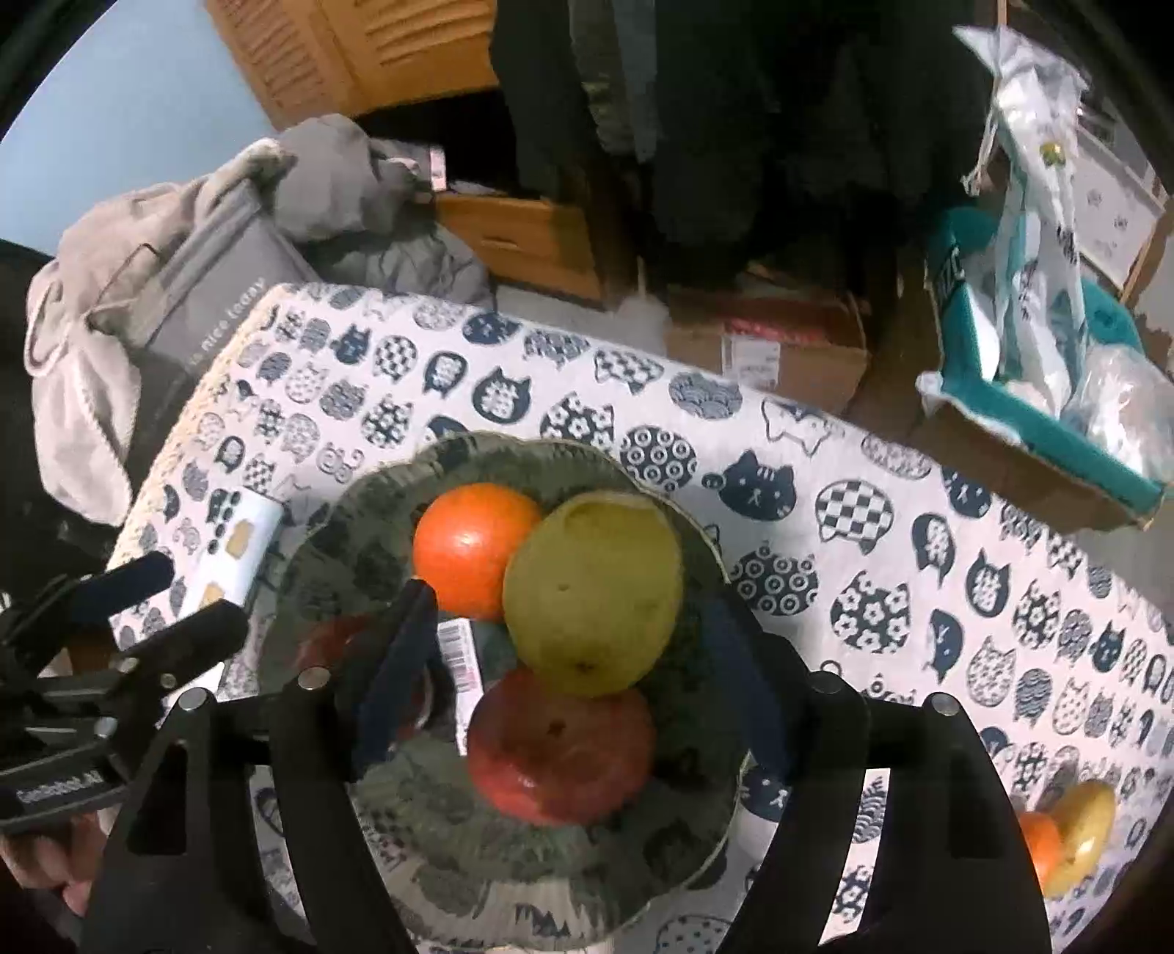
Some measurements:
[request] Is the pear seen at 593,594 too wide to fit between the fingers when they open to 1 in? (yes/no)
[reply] yes
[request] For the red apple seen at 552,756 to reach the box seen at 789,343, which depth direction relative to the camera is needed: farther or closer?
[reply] farther
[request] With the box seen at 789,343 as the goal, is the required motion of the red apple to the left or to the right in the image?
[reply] right
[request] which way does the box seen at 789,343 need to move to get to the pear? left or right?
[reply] left
